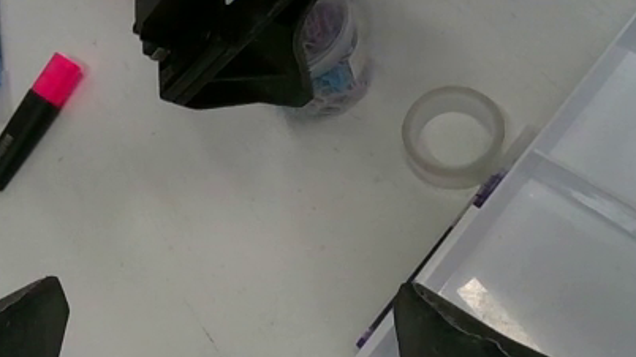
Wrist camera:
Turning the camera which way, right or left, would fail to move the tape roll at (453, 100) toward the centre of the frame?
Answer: Left
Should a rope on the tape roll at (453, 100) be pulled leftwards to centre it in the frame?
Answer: Yes
